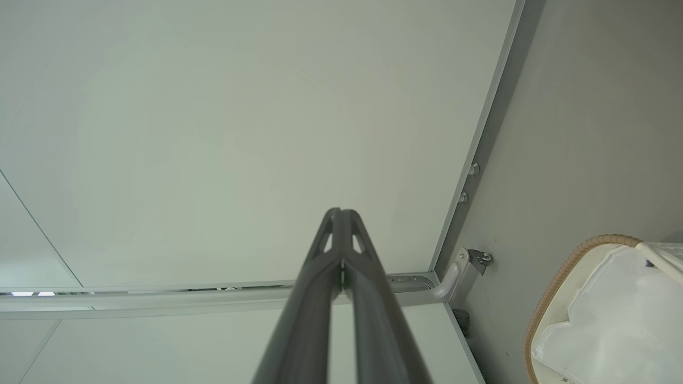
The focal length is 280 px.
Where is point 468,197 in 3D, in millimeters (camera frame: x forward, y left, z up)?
(855, -387, -18)

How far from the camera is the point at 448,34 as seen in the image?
560 millimetres

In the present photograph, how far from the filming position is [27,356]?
2.001 feet

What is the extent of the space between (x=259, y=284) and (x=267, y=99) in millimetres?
596

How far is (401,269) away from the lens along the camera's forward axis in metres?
0.95

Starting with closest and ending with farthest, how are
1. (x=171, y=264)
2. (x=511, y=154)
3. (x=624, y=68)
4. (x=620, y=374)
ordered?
(x=620, y=374) < (x=624, y=68) < (x=511, y=154) < (x=171, y=264)

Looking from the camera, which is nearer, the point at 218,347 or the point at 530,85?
the point at 530,85

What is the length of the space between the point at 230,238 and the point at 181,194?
0.601 ft

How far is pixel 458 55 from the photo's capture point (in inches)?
23.01

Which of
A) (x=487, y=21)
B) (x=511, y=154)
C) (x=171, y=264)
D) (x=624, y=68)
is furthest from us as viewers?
(x=171, y=264)

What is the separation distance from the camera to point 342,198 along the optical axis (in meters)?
0.76

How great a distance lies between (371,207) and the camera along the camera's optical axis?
0.79 m

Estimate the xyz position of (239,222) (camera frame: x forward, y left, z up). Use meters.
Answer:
(0.758, 0.281, -0.085)

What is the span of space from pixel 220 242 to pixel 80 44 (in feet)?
1.77

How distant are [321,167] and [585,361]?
0.60m

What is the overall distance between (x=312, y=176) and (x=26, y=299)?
2.960 ft

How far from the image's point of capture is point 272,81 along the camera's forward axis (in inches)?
22.60

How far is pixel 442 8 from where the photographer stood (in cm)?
53.4

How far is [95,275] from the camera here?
799 mm

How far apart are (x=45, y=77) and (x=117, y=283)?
62.3 centimetres

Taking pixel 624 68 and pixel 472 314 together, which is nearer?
pixel 624 68

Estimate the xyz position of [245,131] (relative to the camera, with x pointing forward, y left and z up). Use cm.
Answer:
(62.4, 21.8, 13.6)

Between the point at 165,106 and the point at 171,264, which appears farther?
the point at 171,264
